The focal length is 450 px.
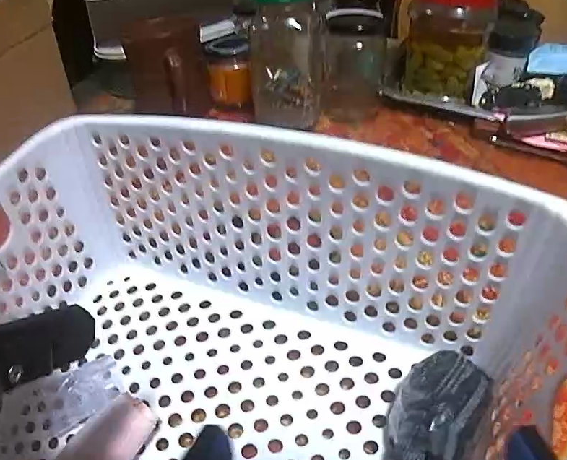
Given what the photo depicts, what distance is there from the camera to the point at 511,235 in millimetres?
169

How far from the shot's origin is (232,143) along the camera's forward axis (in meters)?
0.214

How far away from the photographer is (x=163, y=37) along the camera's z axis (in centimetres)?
40.7

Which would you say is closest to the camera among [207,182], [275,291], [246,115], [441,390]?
[441,390]

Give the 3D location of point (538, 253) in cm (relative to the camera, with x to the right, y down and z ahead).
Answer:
(10.6, 0.7, 16.4)

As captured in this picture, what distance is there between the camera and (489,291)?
194 millimetres

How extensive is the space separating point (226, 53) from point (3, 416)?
0.387 metres

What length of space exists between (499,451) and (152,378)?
0.190m

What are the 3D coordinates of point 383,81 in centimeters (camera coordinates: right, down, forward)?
(9.7, -15.8, 43.9)

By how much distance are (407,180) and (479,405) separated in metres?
0.107

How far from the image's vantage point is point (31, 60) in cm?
42.6

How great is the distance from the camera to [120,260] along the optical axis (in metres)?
0.305

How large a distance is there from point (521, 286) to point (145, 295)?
0.228 metres

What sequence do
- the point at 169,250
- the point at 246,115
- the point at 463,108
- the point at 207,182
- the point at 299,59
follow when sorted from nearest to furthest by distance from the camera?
the point at 207,182 < the point at 169,250 < the point at 299,59 < the point at 463,108 < the point at 246,115

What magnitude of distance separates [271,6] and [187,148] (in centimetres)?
21.3

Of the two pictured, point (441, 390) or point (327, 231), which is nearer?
point (441, 390)

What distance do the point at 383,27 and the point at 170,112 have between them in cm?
23.3

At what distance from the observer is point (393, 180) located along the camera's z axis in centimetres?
18.6

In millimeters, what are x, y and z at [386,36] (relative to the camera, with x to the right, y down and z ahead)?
(93, -197, 408)

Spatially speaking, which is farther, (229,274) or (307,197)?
(229,274)

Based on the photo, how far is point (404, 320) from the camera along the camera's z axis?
0.230 metres

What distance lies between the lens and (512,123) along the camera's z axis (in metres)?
0.380

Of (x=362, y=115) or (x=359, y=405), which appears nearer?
(x=359, y=405)
